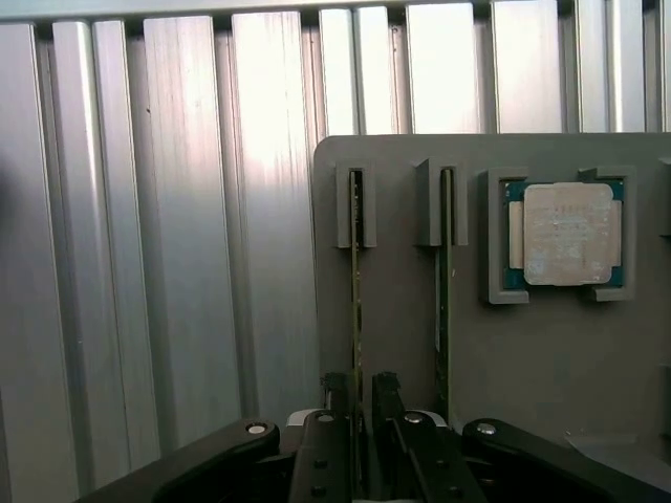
### What's the depth to the surface at (631, 406) (mm)?
about 191 mm

### Let me know the depth of the surface at (366, 128). [mm]
about 190 mm

### Please tell me the depth of the surface at (363, 167) as seen from the camera. [mm]
about 161 mm

